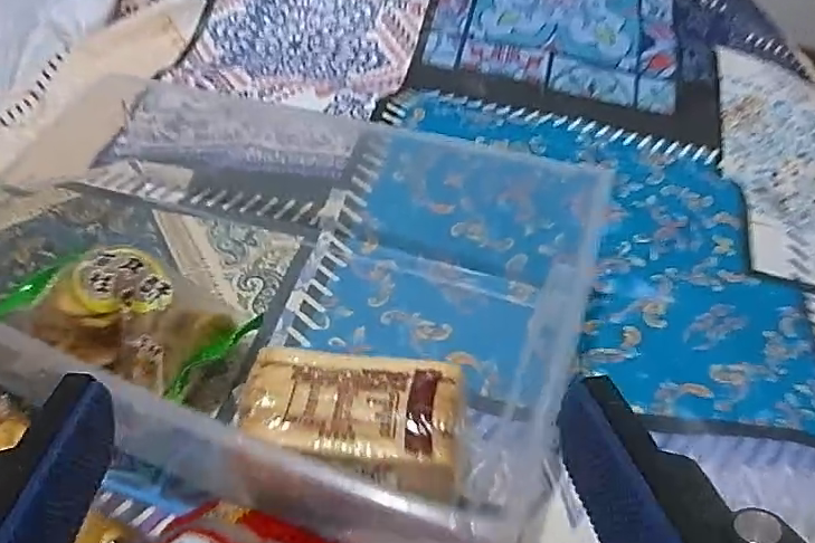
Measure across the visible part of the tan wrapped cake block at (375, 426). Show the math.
Physical size ≈ 7.2 cm
Endpoints: (237, 415), (460, 433)
Size in pixels = √((460 − 237)² + (433 − 415)²) = 224 px
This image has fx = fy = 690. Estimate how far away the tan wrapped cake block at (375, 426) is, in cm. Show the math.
Depth = focal length × physical size / size in pixels = 690 × 7.2 / 224 = 22.2 cm
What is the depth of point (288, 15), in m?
0.523
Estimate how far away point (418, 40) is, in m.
0.502
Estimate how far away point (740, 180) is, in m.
0.409
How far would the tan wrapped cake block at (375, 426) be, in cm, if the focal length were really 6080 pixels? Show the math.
Depth = focal length × physical size / size in pixels = 6080 × 7.2 / 224 = 195.4 cm
